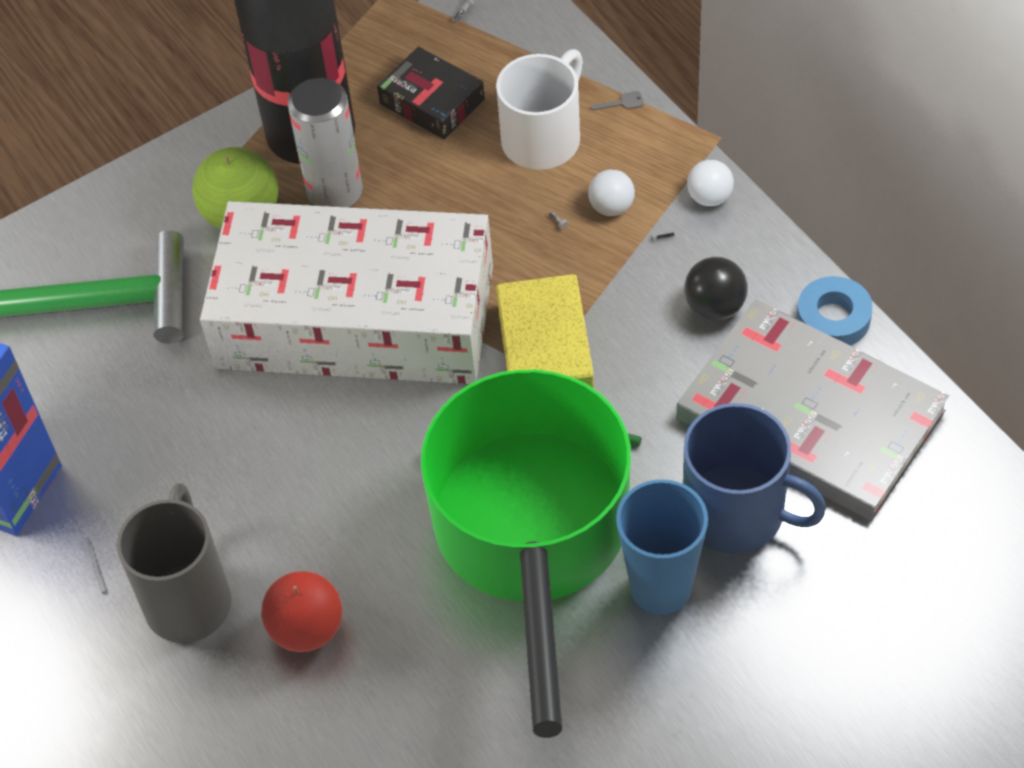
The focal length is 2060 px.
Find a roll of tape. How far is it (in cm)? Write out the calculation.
Pixel: (839, 296)
Opposite edges: (803, 289), (870, 322)
Size in pixels = √((870 - 803)² + (322 - 289)²) = 75 px
Actual size ≈ 6.7 cm
Distance from the camera = focal length · actual size / size in pixels = 2060 · 6.7 / 75 = 184.0 cm
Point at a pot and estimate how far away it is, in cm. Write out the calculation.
Pixel: (523, 490)
Opposite edges: (436, 538), (611, 563)
Size in pixels = √((611 - 436)² + (563 - 538)²) = 177 px
Actual size ≈ 14.6 cm
Distance from the camera = focal length · actual size / size in pixels = 2060 · 14.6 / 177 = 169.9 cm
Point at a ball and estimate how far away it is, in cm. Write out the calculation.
Pixel: (715, 288)
Opposite edges: (684, 288), (747, 288)
Size in pixels = 747 - 684 = 63 px
Actual size ≈ 5.5 cm
Distance from the camera = focal length · actual size / size in pixels = 2060 · 5.5 / 63 = 179.8 cm
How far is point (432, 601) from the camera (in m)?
1.704
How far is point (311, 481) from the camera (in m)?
1.775
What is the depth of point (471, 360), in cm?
179.2
